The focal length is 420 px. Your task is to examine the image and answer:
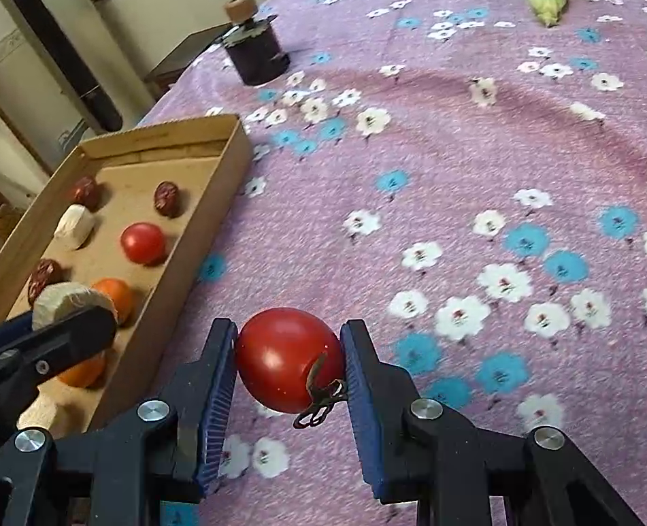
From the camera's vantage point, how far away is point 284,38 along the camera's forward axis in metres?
0.46

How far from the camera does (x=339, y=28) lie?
0.43 m

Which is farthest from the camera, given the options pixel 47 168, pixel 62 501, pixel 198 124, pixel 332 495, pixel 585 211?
pixel 47 168

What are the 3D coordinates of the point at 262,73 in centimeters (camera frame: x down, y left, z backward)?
(-19.5, 6.0, -39.7)

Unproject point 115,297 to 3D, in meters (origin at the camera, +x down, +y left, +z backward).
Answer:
(0.024, 0.130, -0.241)

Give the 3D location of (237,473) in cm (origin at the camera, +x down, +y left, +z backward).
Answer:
(10.1, 3.8, -17.8)

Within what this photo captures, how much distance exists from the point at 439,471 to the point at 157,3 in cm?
203.9

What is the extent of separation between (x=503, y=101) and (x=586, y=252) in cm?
12.9

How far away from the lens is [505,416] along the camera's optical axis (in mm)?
157

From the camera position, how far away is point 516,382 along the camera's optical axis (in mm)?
164

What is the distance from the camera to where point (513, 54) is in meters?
0.30

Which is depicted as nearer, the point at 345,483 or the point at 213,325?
the point at 213,325

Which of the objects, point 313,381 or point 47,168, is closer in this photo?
point 313,381

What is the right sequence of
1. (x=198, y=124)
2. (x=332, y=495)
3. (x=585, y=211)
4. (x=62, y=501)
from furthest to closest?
1. (x=198, y=124)
2. (x=585, y=211)
3. (x=332, y=495)
4. (x=62, y=501)

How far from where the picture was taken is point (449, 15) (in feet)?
1.23

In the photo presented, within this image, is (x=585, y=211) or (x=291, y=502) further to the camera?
(x=585, y=211)

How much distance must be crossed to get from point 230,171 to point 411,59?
0.20 m

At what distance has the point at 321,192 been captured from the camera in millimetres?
275

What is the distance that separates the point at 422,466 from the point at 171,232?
26.5cm

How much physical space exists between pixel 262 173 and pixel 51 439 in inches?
10.51

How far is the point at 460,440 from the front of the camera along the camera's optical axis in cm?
7.5

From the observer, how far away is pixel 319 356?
0.362 feet

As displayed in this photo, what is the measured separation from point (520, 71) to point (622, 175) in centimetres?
13.2
